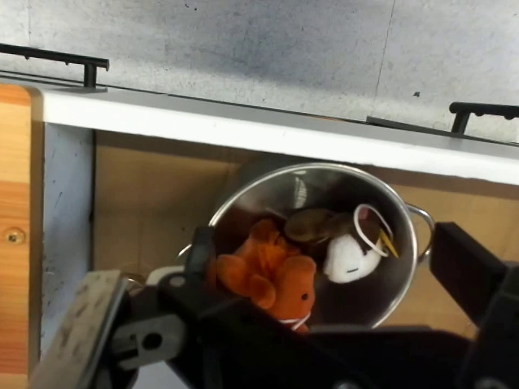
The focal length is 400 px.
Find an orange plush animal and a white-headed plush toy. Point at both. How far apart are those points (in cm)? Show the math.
Orange plush animal: pixel (266, 267), depth ≈ 23.8 cm
White-headed plush toy: pixel (351, 259), depth ≈ 23.7 cm
Offset across the image ≈ 5.1 cm
Depth offset = 23.8 - 23.7 = 0.1 cm
Distance = sqrt(offset across the image^2 + depth offset^2) = sqrt(5.1^2 + 0.1^2) = 5.1 cm
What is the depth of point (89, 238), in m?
0.26
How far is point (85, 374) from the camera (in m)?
0.08
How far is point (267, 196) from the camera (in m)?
0.25
